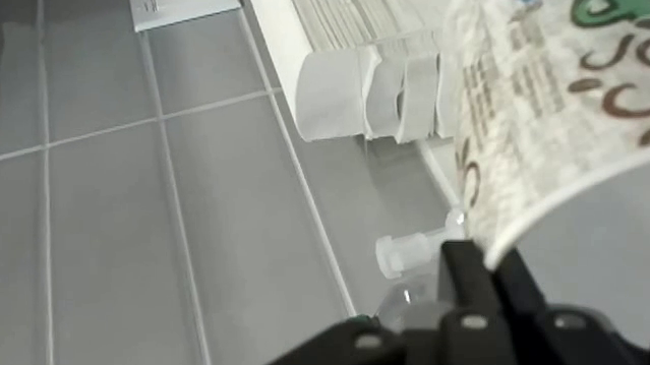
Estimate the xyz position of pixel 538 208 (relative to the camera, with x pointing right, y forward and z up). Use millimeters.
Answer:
(41, 142, -5)

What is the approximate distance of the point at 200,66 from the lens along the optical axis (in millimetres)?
708

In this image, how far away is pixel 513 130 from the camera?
16.4cm

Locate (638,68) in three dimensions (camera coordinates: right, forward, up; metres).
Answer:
(0.065, 0.156, 0.024)

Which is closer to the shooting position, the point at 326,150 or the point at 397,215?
the point at 397,215

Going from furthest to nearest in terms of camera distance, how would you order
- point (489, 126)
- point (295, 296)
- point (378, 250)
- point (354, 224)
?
point (354, 224) > point (295, 296) > point (378, 250) > point (489, 126)

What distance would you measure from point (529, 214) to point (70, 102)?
1.998 feet

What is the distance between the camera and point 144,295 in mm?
525

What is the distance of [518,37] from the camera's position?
185mm

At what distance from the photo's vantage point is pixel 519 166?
0.508 feet

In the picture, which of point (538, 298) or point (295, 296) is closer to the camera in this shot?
point (538, 298)

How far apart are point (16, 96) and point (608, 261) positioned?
62.2 cm

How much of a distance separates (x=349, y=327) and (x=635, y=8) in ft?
0.362

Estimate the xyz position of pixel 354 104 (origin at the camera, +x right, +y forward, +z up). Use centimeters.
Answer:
(2.2, 54.5, 5.7)

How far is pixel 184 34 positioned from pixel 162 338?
0.354 meters

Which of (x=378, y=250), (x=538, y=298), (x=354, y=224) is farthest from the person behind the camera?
(x=354, y=224)

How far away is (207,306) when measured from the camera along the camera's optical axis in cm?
51.4

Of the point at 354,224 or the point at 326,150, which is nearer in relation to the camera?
the point at 354,224

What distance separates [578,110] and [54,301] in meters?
0.458

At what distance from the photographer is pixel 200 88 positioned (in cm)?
68.3

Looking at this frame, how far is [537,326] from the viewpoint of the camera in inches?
5.00

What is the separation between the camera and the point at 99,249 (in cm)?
55.8

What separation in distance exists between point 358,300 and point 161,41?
37.0cm
